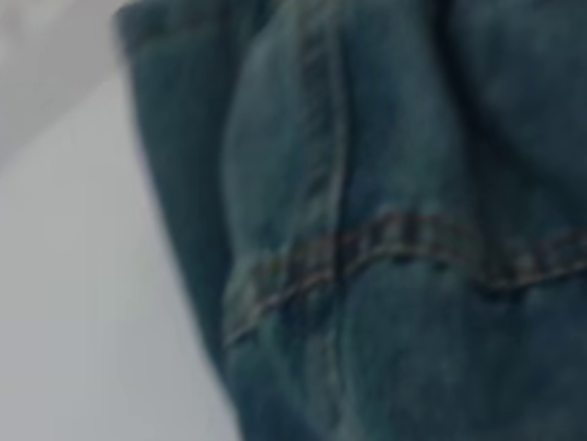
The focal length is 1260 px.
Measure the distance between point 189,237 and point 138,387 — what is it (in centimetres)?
4.3

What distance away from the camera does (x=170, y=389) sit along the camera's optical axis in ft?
1.082

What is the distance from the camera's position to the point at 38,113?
1.395ft

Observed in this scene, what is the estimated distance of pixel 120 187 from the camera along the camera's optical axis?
383mm

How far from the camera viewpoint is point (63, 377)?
1.160ft

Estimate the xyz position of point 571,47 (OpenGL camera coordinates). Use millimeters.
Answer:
(68, 43, -313)

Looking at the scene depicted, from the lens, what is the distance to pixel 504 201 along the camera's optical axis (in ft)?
0.988

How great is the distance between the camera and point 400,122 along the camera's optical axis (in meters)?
0.310

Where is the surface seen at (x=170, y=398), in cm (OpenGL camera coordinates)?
(-3.2, -4.6, -32.9)

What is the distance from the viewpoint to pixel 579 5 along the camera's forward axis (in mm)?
317

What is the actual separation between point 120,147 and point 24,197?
1.50 inches

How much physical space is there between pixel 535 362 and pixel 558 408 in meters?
0.014

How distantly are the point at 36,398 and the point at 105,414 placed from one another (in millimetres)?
28

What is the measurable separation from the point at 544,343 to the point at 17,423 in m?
0.157

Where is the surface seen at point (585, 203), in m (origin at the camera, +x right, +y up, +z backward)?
(0.067, 0.004, -0.290)

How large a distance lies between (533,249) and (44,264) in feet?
0.526

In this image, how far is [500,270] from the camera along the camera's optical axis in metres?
0.291

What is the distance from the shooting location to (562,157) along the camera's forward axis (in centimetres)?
30.0
